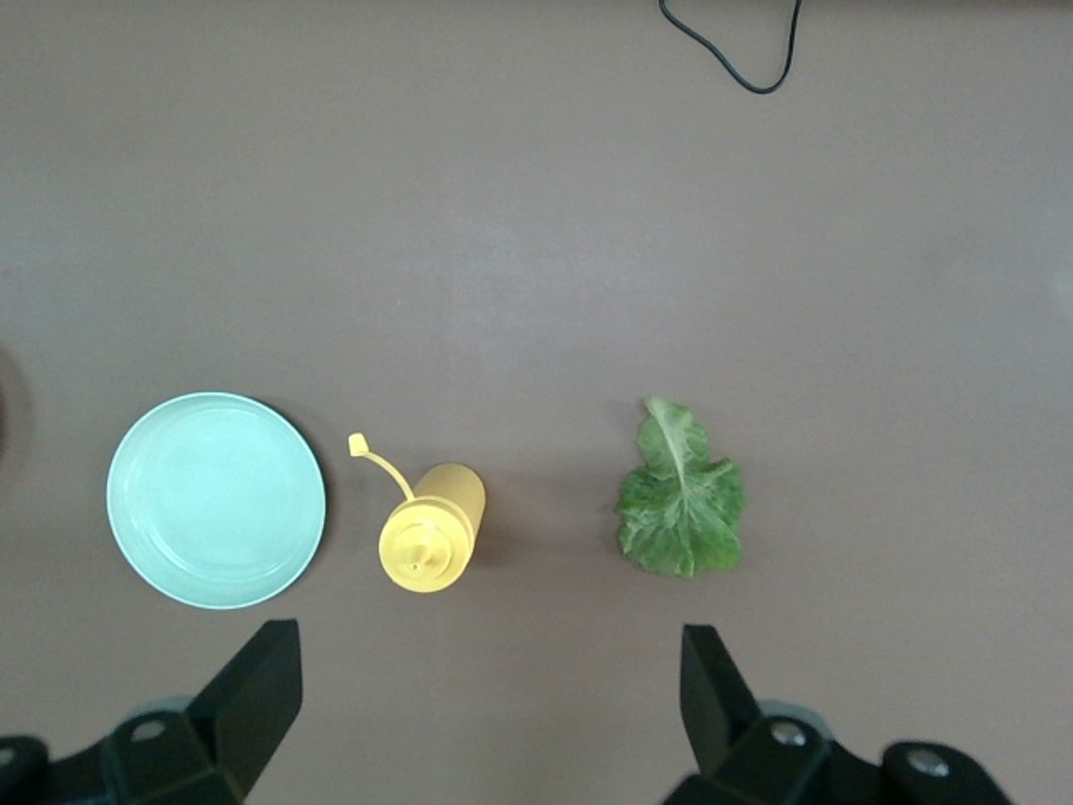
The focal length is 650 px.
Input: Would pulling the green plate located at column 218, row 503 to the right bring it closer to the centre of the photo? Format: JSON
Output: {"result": "yes"}
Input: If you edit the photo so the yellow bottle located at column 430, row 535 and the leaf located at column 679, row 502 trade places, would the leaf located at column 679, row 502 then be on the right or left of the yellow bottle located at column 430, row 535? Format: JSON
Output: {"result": "left"}
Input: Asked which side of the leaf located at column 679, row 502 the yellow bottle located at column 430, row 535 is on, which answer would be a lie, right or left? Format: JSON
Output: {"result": "right"}
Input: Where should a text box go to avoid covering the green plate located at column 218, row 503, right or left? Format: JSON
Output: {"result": "right"}
